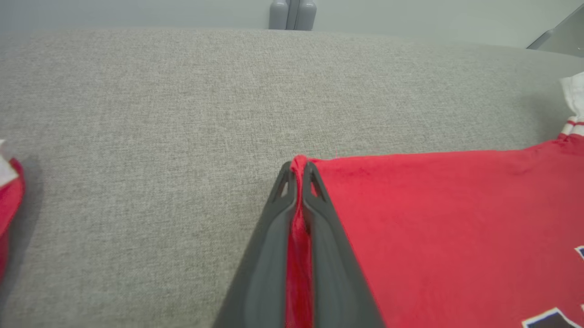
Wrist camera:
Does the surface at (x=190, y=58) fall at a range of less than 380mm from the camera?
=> Yes
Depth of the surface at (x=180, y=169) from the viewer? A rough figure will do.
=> Relative to the camera, the surface at (x=180, y=169) sits at a depth of 131mm.
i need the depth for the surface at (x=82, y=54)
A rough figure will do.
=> Measured from the camera, the surface at (x=82, y=54) is 167mm away.
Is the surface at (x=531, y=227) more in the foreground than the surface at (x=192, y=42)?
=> Yes
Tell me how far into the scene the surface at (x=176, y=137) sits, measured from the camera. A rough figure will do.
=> The depth of the surface at (x=176, y=137) is 141mm.
